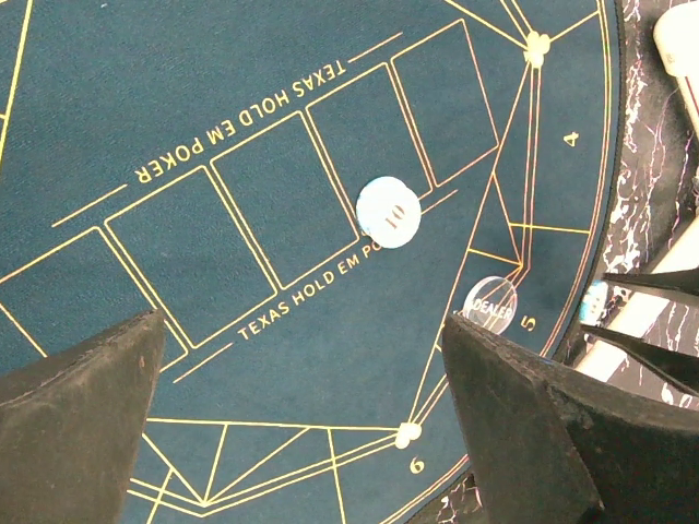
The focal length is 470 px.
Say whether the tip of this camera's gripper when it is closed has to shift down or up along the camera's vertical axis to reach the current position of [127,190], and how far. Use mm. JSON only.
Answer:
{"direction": "up", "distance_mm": 56}

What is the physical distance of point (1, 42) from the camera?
0.192 metres

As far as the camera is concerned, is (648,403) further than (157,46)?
No

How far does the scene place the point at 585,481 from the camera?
0.252ft

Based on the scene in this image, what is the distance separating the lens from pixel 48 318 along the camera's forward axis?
0.743ft

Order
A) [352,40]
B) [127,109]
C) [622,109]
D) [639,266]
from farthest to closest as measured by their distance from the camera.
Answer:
1. [639,266]
2. [622,109]
3. [352,40]
4. [127,109]

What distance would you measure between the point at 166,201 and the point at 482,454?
195 millimetres

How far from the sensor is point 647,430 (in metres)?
0.064

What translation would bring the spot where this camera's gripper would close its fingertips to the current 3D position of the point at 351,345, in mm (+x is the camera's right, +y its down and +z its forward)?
(16, 38, 175)

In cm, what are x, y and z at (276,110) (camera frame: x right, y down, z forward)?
(-4.1, -8.4, 25.9)

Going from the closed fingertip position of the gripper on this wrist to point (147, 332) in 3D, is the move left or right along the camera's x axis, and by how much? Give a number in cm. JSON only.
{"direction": "left", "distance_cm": 4.3}

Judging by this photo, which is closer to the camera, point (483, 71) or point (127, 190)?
point (127, 190)

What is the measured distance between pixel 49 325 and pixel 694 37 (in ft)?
1.576

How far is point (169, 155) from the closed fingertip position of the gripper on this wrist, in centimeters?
13.9

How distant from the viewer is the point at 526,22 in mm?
330

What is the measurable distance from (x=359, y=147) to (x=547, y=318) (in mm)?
236

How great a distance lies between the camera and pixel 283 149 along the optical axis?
0.267 meters

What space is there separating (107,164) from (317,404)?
0.657 feet

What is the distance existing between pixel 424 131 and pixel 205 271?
164 millimetres

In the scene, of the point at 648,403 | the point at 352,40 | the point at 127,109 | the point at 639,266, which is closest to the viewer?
the point at 648,403

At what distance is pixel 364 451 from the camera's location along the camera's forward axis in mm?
352

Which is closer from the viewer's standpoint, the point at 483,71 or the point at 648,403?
the point at 648,403

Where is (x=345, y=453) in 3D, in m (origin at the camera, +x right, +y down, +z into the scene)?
(-0.003, 0.140, 0.344)

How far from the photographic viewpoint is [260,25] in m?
0.244

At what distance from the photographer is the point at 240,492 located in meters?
0.308

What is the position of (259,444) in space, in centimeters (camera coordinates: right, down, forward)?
(-6.0, 12.1, 30.6)

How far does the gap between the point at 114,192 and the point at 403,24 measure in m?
0.193
